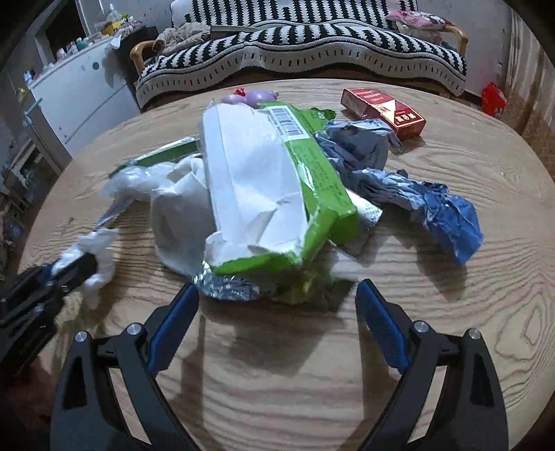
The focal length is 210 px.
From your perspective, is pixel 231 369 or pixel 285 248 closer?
pixel 285 248

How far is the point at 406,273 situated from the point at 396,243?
22 mm

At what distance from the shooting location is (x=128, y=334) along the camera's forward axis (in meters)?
0.060

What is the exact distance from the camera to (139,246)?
0.159 m

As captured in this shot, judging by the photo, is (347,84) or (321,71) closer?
(347,84)

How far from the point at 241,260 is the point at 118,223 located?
0.188 m

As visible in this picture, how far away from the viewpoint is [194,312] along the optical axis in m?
0.104

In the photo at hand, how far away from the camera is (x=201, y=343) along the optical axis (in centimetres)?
11.3

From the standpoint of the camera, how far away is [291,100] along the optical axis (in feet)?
0.830

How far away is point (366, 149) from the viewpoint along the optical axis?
111 mm

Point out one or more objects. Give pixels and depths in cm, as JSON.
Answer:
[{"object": "blue wrapper", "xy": [444, 212], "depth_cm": 9.9}, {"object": "torn green-and-white carton", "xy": [257, 187], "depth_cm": 9.4}, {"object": "red cigarette pack", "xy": [382, 111], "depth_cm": 17.7}]

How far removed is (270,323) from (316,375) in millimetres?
42

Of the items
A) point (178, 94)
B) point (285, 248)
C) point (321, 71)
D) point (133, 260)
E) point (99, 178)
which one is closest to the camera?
point (285, 248)

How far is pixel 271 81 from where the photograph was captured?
0.992 ft

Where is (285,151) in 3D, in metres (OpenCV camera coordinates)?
(0.004, -0.037, 0.099)

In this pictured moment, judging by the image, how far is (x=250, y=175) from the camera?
9.7 centimetres

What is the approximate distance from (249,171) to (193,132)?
202mm

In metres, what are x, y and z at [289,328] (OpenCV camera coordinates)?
(0.006, 0.059, 0.113)
